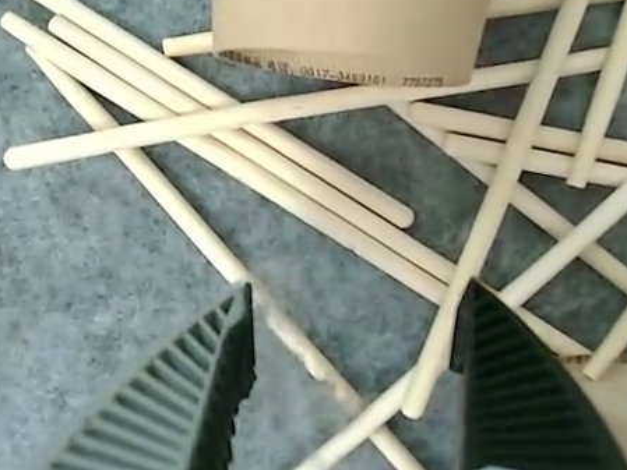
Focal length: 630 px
**Question:** What's the range from the camera to the chopsticks at [298, 190] (centimetres)?
**Answer:** ~15.1 centimeters

**Question:** Compute the depth of the point at [208, 236] in camera coordinates. In centimetres, please.
**Answer:** ~15.1 centimeters

**Question:** The point at [511, 7] is less than 19 centimeters from camera, true?
**Answer:** yep

**Question:** Estimate, in the real 3D scene, the distance from the chopsticks at [298, 190] to the point at [504, 99]. In centimetres, please.
**Answer:** ~5.4 centimeters

**Question:** What's the depth to the point at [189, 88] (centimetres)?
**Answer:** ~14.6 centimeters

**Question:** Relative to the camera, is the point at [529, 428] nearer than the point at [504, 99]?
**Answer:** yep

